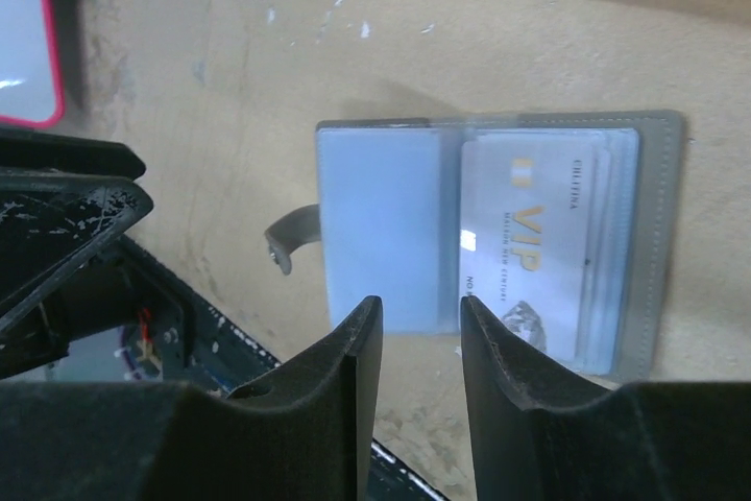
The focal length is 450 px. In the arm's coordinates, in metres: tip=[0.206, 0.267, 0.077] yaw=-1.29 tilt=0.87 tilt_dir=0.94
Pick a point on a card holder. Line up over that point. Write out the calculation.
Card holder: pixel (392, 224)
Where the gripper would land: (497, 268)
Error right in the image ≈ -0.043 m
Error up in the image ≈ 0.017 m
Image right, in the arm's axes = (cos(yaw), sin(yaw)) = (cos(-1.29), sin(-1.29)) = (0.277, -0.961)
Image up, in the arm's axes = (-sin(yaw), cos(yaw)) = (0.961, 0.277)
Move = error right × image right + error up × image up = -0.043 × (0.277, -0.961) + 0.017 × (0.961, 0.277) = (0.004, 0.046) m
Goal = tip + move = (0.206, 0.267) + (0.004, 0.046) = (0.210, 0.313) m
Length of the move = √(0.004² + 0.046²) = 0.046 m
Lined up before moving (within 0.02 m)? 0.046 ≥ 0.02, so no
